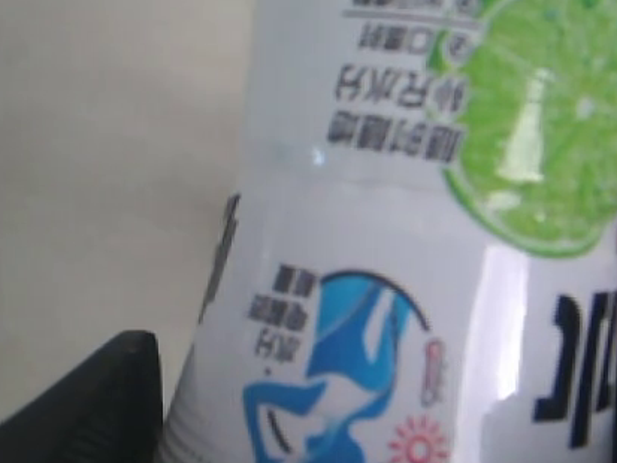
[request] Let me know the depth of pixel (498, 371).
[reply] It's roughly 8.8 cm from the lens.
[request] Depth reading at pixel (106, 27)?
[reply] About 35.9 cm from the camera.
[request] In the actual world, pixel (106, 27) is how far from pixel (459, 438)?
[reply] That's roughly 31.9 cm.
[request] I want to know how far pixel (490, 21) is from pixel (3, 47).
[reply] roughly 34.0 cm
[request] From this vantage point, how far off is pixel (36, 176)?
[reply] Depth: 35.3 cm.
[request] Compare the depth of pixel (490, 21) and pixel (73, 339). Which is farther?
[reply] It's pixel (73, 339).
